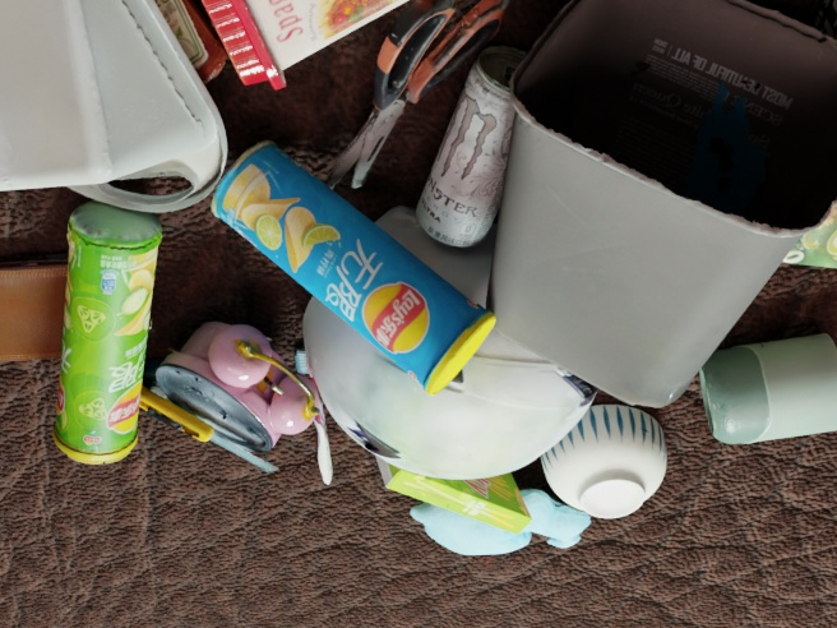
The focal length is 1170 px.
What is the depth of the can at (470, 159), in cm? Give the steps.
Opposite edges: (514, 48), (445, 244)
Real span across the view ≈ 15.0 cm
Span in pixels = √((514 - 445)² + (244 - 48)²) = 208 px
Depth = focal length · real span / span in pixels = 1170 · 15.0 / 208 = 84.4 cm
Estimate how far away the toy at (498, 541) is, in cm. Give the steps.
Opposite edges: (425, 532), (589, 516)
Real span across the view ≈ 16.2 cm
Span in pixels = √((589 - 425)² + (532 - 516)²) = 165 px
Depth = focal length · real span / span in pixels = 1170 · 16.2 / 165 = 114.9 cm
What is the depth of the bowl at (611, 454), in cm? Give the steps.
Opposite edges: (654, 418), (568, 505)
Real span across the view ≈ 11.3 cm
Span in pixels = √((654 - 568)² + (505 - 418)²) = 122 px
Depth = focal length · real span / span in pixels = 1170 · 11.3 / 122 = 108.4 cm
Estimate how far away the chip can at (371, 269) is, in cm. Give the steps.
Opposite edges: (233, 165), (469, 360)
Real span across the view ≈ 21.8 cm
Span in pixels = √((469 - 233)² + (360 - 165)²) = 306 px
Depth = focal length · real span / span in pixels = 1170 · 21.8 / 306 = 83.4 cm
